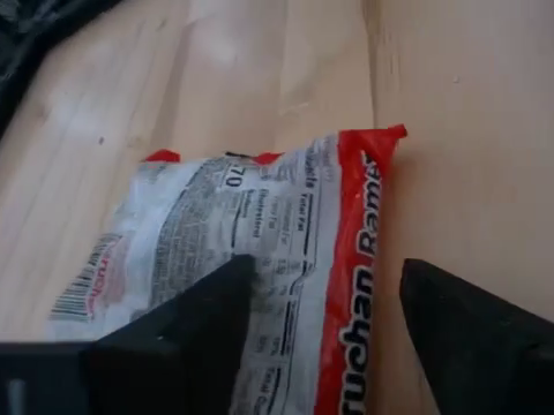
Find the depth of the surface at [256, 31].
Estimated at 7.9 inches.
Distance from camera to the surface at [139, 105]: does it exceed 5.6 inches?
Yes
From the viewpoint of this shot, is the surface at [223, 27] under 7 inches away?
No
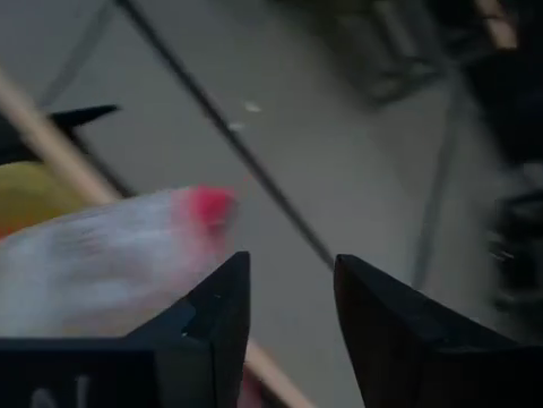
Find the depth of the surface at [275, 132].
Estimated at 67.5 inches.
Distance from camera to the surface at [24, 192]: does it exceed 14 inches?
No
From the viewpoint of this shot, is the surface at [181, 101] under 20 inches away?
No
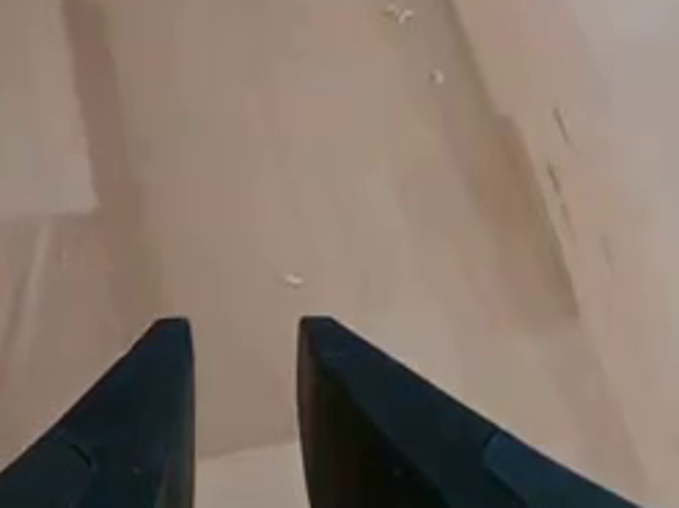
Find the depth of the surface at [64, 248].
Estimated at 10.1 inches.
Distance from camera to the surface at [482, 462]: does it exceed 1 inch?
Yes
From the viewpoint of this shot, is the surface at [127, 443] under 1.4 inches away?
No
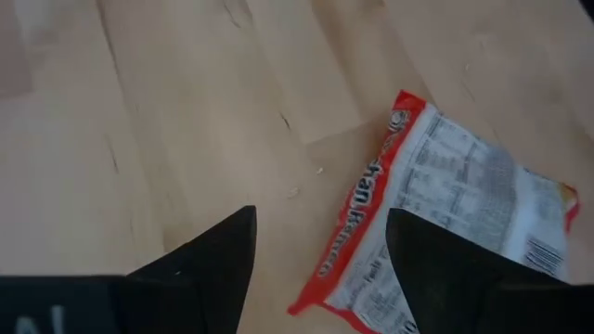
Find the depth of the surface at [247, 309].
Estimated at 6.4 inches.
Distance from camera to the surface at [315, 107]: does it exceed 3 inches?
Yes
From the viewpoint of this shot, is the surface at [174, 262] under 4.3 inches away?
Yes
